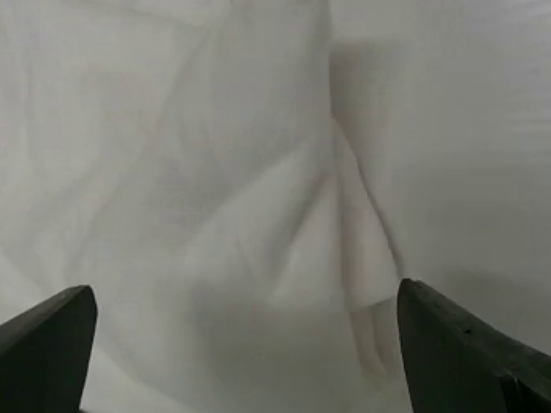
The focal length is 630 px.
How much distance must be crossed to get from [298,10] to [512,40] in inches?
2.33

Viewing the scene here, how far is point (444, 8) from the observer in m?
0.18

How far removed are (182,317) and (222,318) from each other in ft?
0.04

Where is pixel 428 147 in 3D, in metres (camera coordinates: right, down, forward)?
(0.046, -0.018, 0.190)

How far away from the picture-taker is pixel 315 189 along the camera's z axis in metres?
0.18

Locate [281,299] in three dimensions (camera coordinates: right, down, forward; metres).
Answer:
(0.002, 0.027, 0.182)

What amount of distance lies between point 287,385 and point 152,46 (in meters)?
0.12

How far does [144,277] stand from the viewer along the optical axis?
196mm

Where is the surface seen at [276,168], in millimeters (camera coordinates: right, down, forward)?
(0, -10, 173)

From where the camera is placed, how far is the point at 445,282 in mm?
195

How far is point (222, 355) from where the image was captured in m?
0.19

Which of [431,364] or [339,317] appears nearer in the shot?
[431,364]

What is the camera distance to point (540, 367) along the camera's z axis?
91mm

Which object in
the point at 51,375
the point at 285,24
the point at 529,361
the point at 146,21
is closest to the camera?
the point at 529,361

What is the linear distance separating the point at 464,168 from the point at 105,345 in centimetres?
13.0

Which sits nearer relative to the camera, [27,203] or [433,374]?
[433,374]

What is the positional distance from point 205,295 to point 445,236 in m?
0.07

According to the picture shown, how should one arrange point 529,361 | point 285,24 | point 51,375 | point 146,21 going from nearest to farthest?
1. point 529,361
2. point 51,375
3. point 285,24
4. point 146,21

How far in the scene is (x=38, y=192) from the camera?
0.767 ft

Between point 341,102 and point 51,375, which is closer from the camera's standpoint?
point 51,375

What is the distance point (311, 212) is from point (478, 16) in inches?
2.83

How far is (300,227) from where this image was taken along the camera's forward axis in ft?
0.58

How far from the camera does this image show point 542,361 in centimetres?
9.5
